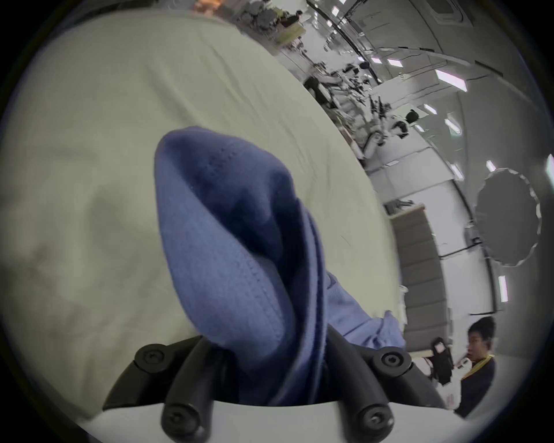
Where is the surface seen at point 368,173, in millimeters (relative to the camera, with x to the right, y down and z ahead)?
(2086, -1117, 3269)

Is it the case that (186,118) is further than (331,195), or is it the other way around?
(331,195)

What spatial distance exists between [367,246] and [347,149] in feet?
1.918

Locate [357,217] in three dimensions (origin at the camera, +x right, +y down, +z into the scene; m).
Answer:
(0.250, -0.015, 0.473)

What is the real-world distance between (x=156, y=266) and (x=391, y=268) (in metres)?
0.998

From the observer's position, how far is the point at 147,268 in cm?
9.3

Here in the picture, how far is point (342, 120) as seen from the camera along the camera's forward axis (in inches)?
48.10

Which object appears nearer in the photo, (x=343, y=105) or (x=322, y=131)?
(x=322, y=131)

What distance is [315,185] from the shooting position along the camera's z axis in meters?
0.314

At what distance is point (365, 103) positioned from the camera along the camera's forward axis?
3.363m

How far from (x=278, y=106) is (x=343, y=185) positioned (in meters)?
0.290

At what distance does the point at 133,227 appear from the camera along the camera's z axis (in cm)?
9.2

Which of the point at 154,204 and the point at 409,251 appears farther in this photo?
the point at 409,251

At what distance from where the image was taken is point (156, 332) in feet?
0.263

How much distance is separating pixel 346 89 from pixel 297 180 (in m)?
5.230

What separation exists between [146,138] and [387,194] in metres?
3.385

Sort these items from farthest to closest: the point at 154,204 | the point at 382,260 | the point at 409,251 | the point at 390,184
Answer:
the point at 390,184 > the point at 409,251 > the point at 382,260 > the point at 154,204

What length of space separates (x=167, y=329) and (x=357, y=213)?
534mm

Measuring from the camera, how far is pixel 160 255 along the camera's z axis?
103mm

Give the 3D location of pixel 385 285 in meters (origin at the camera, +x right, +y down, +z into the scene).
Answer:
(0.450, 0.264, 0.556)

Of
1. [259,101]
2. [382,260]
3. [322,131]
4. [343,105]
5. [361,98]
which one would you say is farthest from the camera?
[343,105]

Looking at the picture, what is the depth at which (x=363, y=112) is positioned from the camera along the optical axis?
275.4 centimetres

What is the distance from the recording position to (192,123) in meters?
0.150
